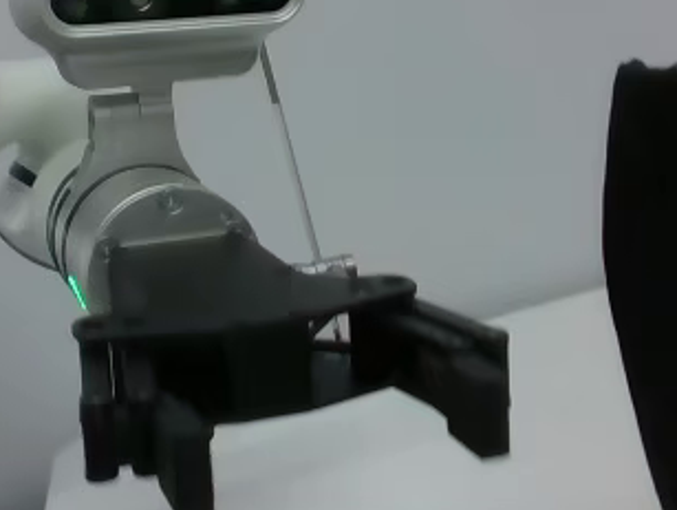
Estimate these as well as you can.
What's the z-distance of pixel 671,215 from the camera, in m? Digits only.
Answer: 0.269
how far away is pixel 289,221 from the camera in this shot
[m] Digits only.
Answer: 0.835
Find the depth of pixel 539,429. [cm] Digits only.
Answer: 65.9
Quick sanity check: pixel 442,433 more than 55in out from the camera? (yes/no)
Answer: no
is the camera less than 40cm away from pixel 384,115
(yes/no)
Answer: no
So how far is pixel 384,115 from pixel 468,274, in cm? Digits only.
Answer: 11.6
